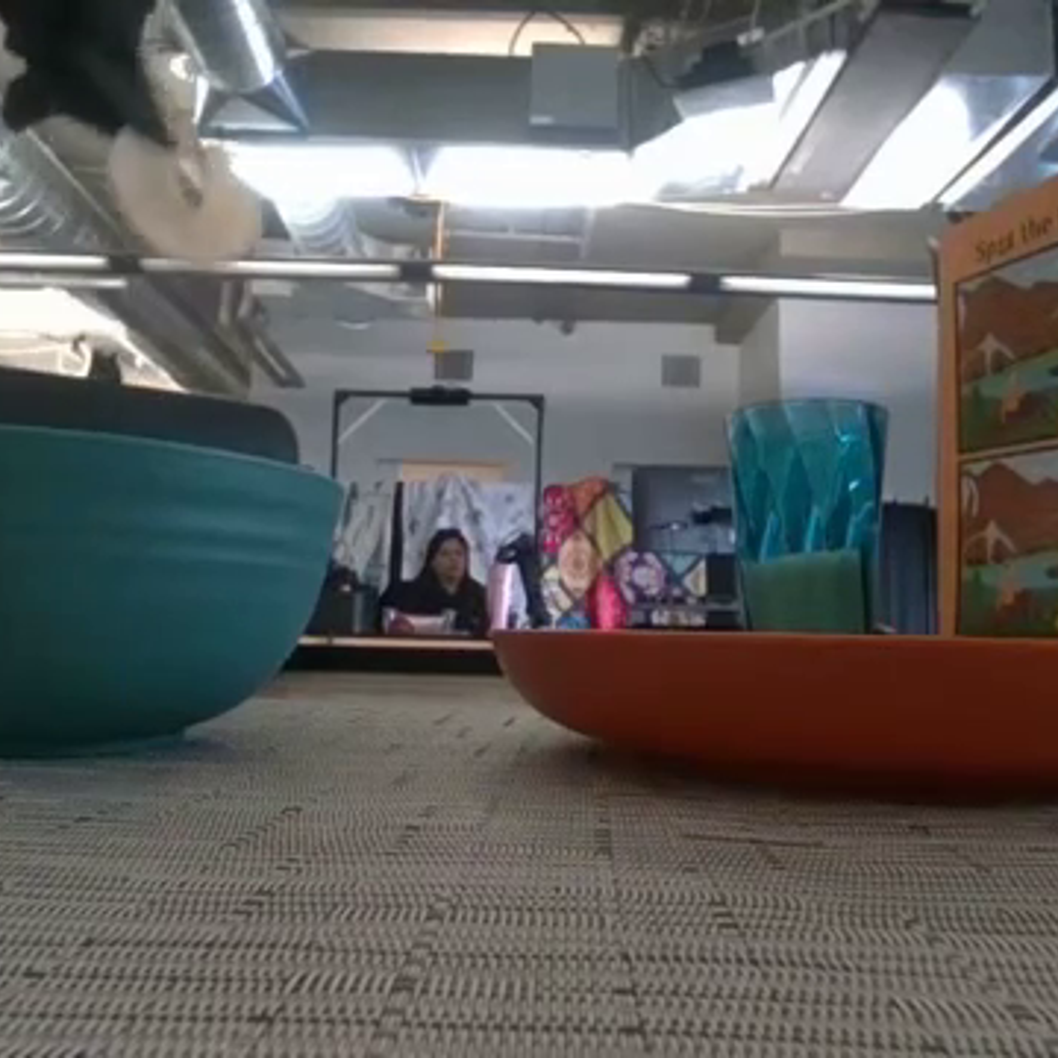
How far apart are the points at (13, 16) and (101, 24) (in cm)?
5.5
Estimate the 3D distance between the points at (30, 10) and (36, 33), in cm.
4.6
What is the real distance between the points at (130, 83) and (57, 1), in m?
0.055
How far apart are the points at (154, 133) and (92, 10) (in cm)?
7.2
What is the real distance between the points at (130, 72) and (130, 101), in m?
0.019
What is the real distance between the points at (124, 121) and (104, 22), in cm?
6.3
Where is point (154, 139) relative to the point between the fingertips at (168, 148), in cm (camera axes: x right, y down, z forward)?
-0.5, -0.1, -1.2
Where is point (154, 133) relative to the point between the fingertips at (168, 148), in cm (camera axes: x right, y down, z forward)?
-0.3, -0.2, -1.7
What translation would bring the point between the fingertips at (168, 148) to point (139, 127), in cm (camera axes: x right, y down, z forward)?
-1.2, -0.5, -1.9
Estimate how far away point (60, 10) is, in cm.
55.7
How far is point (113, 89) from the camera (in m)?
0.578
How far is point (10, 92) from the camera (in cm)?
61.4
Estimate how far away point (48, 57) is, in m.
0.595
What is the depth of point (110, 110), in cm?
60.7
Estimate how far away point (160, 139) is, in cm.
60.3
